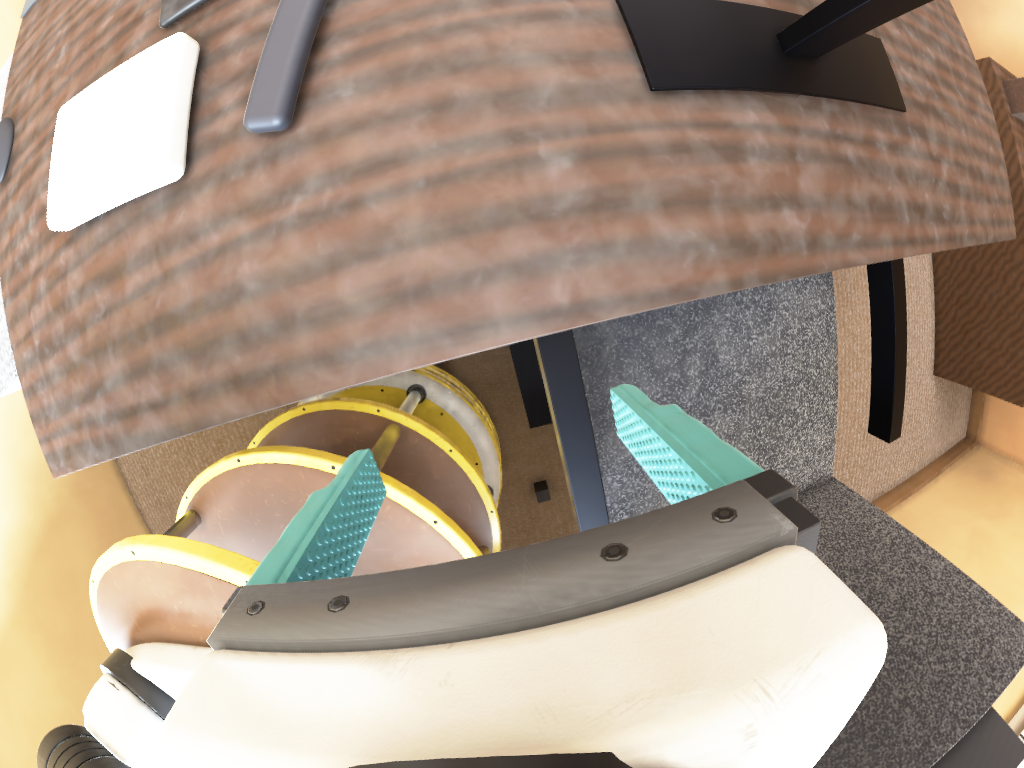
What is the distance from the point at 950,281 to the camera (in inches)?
40.59

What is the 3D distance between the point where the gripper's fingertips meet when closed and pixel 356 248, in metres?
0.25

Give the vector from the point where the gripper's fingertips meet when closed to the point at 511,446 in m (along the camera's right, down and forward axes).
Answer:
(0.007, 0.156, 1.019)

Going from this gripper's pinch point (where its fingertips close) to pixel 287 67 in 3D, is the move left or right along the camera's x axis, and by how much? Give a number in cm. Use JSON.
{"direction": "left", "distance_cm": 19.8}

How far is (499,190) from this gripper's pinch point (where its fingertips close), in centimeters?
24.8

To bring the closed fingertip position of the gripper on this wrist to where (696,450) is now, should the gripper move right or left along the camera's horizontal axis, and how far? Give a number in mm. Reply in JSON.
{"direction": "right", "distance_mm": 59}

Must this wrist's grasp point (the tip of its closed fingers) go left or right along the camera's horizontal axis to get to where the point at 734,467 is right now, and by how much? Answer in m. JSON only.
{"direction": "right", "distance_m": 0.064}

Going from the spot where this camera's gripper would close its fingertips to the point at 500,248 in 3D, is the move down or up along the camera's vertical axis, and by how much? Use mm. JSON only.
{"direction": "up", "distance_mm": 145}

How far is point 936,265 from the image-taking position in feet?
3.58

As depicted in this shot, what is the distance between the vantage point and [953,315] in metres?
1.06

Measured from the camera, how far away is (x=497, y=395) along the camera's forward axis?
3.812 ft

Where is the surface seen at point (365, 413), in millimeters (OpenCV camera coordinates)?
(-257, 52, 699)

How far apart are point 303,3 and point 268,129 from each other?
14.1 cm

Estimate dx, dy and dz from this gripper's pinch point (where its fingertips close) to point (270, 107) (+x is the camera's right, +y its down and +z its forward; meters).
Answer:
(-0.211, -0.277, 0.089)

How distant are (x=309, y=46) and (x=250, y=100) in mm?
78

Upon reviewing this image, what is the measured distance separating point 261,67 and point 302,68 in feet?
0.14

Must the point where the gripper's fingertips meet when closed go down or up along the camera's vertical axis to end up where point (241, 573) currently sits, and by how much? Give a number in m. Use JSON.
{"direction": "down", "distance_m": 0.125}

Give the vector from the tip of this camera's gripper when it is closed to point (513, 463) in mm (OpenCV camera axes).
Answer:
(12, 209, 1033)

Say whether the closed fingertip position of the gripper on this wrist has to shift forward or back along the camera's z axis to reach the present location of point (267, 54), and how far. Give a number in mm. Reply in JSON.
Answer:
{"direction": "forward", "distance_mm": 73}

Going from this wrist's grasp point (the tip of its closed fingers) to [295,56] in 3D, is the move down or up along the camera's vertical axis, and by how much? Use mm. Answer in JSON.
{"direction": "up", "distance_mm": 330}
